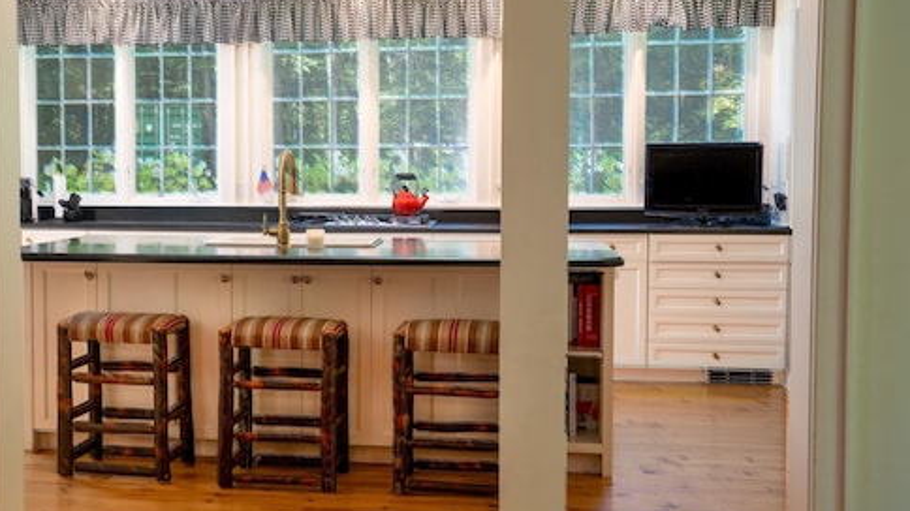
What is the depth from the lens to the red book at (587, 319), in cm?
412.1
